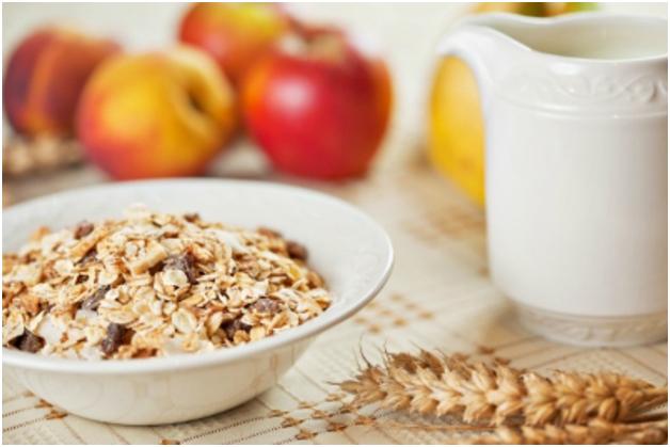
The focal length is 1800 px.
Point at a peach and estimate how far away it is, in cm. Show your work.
Position in the image: (156, 114)
Edge pixels: (77, 130), (234, 98)
Apparent size = √((234 − 77)² + (130 − 98)²) = 160 px
Real size ≈ 7.3 cm
Depth = focal length × real size / apparent size = 1800 × 7.3 / 160 = 82.1 cm
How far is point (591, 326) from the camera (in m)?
0.665
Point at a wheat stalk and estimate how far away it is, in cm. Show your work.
Position in the image: (497, 392)
Edge pixels: (344, 382), (664, 401)
Apparent size = √((664 − 344)² + (401 − 382)²) = 321 px
Real size ≈ 10.6 cm
Depth = focal length × real size / apparent size = 1800 × 10.6 / 321 = 59.4 cm
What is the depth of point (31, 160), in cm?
85.0
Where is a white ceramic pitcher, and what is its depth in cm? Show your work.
Position in the image: (577, 170)
Edge pixels: (555, 19), (603, 342)
Apparent size = √((603 − 555)² + (342 − 19)²) = 327 px
Real size ≈ 11.9 cm
Depth = focal length × real size / apparent size = 1800 × 11.9 / 327 = 65.5 cm
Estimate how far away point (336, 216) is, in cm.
68.0
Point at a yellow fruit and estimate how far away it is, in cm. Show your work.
Position in the image: (458, 128)
Edge pixels: (448, 58), (475, 201)
Apparent size = √((475 − 448)² + (201 − 58)²) = 146 px
Real size ≈ 6.3 cm
Depth = focal length × real size / apparent size = 1800 × 6.3 / 146 = 77.7 cm
